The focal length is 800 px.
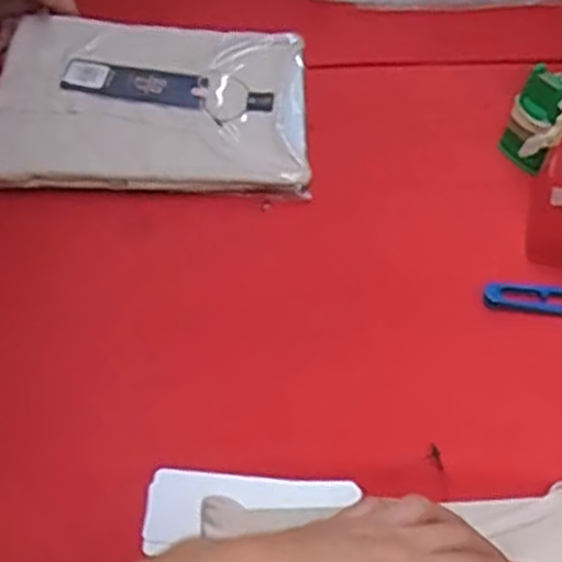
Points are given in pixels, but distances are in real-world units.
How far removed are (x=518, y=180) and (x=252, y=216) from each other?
9.38 inches

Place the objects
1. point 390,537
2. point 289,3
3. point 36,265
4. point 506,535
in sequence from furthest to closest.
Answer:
1. point 289,3
2. point 36,265
3. point 506,535
4. point 390,537

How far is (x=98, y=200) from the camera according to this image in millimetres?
625

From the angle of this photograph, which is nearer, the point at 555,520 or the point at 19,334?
the point at 555,520

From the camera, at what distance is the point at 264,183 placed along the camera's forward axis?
62.3 centimetres

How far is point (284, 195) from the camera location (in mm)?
627

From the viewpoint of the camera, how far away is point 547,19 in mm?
816

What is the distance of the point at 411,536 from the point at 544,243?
274 mm

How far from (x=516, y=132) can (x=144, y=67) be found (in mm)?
318

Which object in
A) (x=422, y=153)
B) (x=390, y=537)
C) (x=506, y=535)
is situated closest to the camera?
(x=390, y=537)

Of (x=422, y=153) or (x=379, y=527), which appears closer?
(x=379, y=527)

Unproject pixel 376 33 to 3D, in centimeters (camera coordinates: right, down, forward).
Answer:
(9.4, -24.3, 80.5)

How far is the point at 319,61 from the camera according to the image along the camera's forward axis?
754 mm

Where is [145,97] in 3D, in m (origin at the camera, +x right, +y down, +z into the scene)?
(-0.114, -0.154, 0.679)

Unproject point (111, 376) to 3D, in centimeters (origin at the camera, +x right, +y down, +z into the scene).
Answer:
(-13.8, 7.8, 64.9)

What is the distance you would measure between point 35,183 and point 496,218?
1.207ft

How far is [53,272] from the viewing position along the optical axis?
61.6 centimetres

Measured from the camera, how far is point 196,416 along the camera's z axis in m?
0.640

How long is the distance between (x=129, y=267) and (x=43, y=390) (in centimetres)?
11.9

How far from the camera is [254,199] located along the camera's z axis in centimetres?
62.6

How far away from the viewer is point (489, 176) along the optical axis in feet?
2.284

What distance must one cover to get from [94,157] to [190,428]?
8.94 inches

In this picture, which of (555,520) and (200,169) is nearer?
(555,520)
